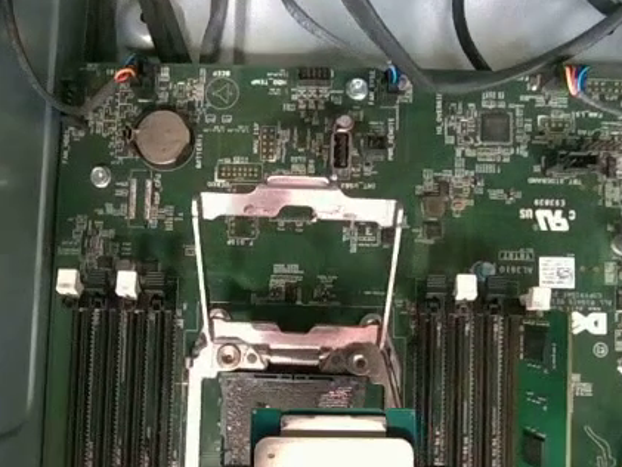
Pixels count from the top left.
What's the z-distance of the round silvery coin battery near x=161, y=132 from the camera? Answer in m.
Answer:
0.213 metres
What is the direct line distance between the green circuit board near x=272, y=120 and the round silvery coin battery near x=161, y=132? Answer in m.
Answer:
0.041 metres
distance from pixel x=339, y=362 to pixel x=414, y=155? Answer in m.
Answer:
0.080 metres
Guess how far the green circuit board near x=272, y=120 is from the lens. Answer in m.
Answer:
0.220 metres
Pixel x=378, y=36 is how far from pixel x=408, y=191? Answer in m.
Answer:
0.058 metres
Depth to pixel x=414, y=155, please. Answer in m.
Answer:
0.219 metres
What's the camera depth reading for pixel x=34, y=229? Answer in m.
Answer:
0.205 metres
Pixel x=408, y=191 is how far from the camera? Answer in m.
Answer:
0.217 metres
